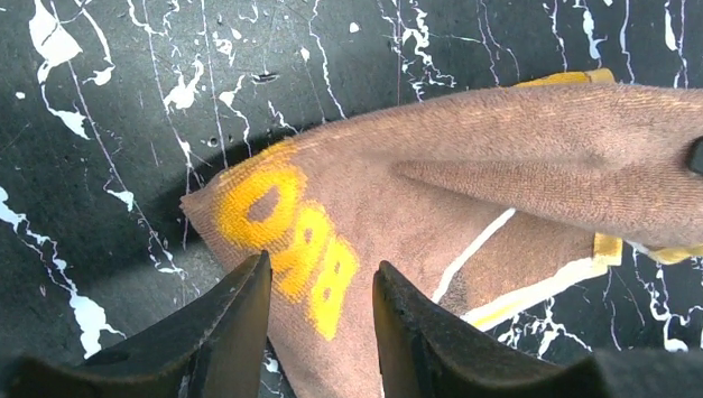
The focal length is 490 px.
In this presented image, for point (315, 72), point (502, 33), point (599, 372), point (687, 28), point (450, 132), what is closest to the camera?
point (599, 372)

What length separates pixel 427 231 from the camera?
0.779ft

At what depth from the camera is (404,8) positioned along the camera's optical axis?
23.0 cm

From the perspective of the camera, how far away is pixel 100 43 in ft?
0.574

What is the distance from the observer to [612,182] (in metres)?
0.196

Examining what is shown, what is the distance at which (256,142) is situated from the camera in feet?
0.683

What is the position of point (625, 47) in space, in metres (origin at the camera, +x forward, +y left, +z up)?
(0.303, -0.166, 0.092)

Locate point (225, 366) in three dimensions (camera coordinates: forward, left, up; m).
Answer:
(0.086, 0.023, -0.030)

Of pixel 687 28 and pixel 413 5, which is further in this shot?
pixel 687 28

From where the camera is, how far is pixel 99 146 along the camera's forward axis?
18.0 cm

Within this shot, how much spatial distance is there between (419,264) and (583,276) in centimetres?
12.9

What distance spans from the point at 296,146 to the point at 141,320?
99mm

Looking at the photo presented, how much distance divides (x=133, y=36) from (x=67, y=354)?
129 mm

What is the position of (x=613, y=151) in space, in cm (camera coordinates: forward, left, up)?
(19.2, -10.1, 1.8)

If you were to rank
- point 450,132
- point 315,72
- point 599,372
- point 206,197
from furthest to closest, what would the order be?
point 315,72
point 450,132
point 206,197
point 599,372

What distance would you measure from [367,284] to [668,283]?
275 millimetres

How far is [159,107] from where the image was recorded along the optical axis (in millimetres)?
188

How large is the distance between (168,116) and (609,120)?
6.72 inches

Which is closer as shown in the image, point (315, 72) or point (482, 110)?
point (482, 110)

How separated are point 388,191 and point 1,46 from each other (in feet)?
0.511

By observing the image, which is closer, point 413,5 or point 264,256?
point 264,256

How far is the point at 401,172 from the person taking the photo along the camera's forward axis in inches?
8.22

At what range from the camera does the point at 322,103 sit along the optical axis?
0.720ft
